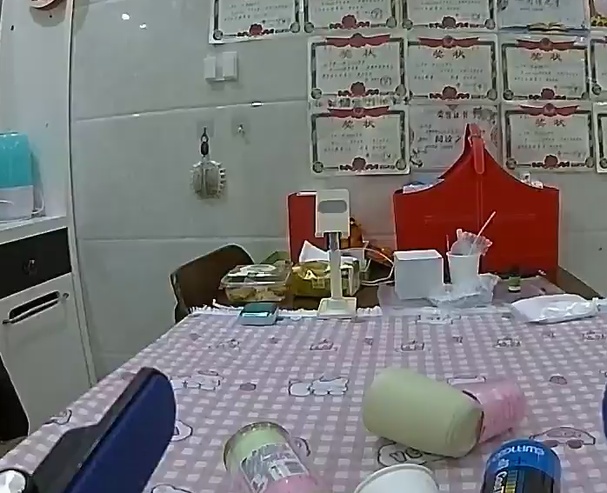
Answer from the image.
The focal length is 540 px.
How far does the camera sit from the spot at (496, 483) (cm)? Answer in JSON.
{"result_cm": 34.4}
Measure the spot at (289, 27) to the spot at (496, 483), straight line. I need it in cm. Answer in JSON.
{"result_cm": 138.6}
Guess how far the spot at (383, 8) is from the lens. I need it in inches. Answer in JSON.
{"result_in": 55.0}
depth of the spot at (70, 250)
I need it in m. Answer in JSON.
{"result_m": 1.693}
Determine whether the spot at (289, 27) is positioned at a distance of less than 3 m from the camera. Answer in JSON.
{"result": true}
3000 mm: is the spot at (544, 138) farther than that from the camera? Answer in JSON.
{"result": false}
